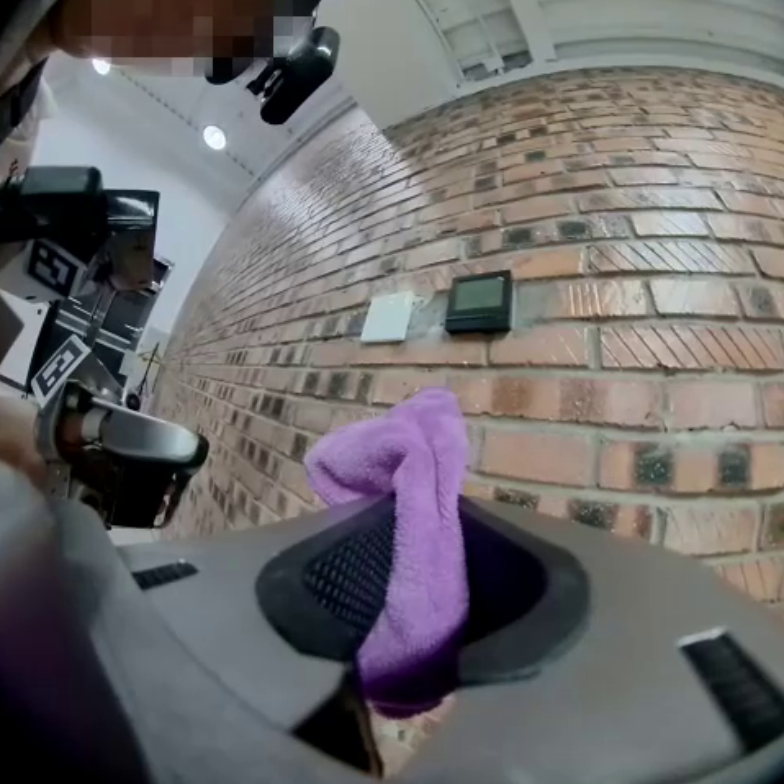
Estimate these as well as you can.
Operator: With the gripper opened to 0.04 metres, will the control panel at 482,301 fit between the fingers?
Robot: No.
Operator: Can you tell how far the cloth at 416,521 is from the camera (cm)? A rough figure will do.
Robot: 9 centimetres.
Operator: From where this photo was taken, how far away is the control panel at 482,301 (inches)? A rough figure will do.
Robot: 12 inches.
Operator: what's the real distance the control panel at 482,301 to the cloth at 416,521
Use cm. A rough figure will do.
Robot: 28 centimetres.
